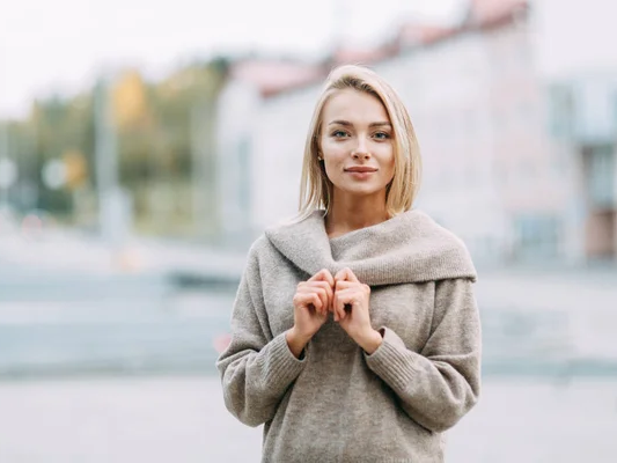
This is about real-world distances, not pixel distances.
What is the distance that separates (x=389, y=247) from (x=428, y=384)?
0.30 metres

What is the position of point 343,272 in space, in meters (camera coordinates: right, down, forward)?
(0.07, 0.08, 2.19)

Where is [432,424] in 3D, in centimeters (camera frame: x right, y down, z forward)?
(24, 38, 229)

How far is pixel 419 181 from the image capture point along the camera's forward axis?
243 centimetres

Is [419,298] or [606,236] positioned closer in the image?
[419,298]

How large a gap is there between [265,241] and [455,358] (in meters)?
0.48

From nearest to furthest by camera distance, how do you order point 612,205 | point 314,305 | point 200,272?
point 314,305
point 200,272
point 612,205

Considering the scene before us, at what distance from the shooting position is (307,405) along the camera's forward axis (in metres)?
2.29

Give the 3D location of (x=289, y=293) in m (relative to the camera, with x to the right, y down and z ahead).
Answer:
(-0.04, 0.12, 2.34)

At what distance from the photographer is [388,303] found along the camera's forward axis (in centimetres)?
229

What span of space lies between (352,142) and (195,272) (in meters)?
24.2

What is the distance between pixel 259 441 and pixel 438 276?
6.58 metres

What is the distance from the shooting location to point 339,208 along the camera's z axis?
96.7 inches

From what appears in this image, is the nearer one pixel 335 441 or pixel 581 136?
pixel 335 441

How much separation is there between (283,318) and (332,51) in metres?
49.7

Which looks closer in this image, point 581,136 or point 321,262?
point 321,262

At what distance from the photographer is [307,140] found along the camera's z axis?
2.46m

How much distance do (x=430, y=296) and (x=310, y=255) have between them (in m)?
0.25

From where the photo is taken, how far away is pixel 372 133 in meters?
2.36

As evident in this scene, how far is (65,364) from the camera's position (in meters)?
12.9

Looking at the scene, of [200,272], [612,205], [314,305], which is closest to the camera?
[314,305]

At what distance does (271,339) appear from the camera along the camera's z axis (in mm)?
2393

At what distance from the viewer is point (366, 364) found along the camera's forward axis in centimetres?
226
